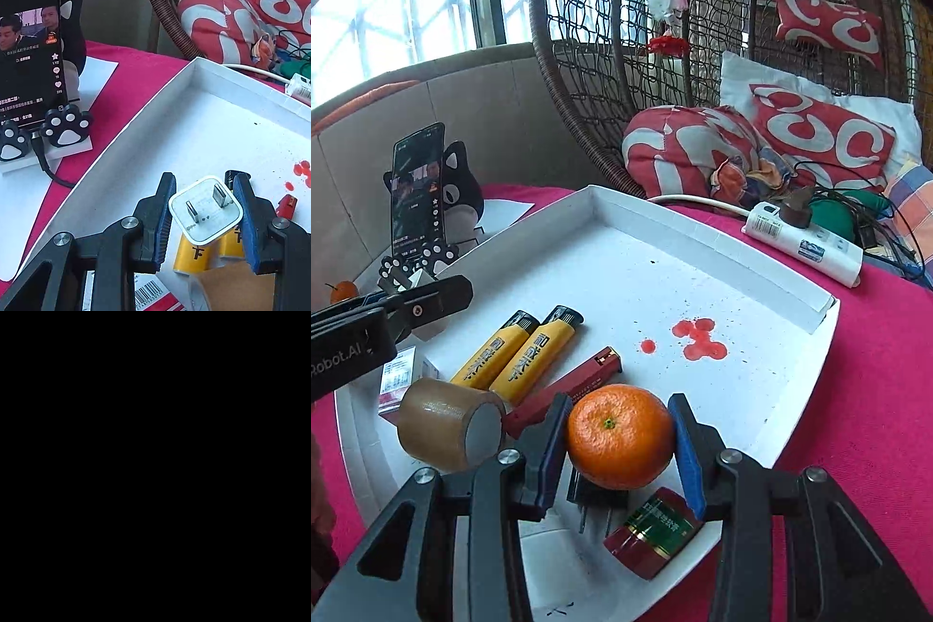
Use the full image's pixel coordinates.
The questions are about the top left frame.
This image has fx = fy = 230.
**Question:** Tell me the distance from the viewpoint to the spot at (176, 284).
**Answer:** ~0.145 meters

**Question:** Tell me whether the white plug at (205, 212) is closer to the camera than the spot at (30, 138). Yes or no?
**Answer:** yes

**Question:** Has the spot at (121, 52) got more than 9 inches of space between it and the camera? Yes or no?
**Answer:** yes

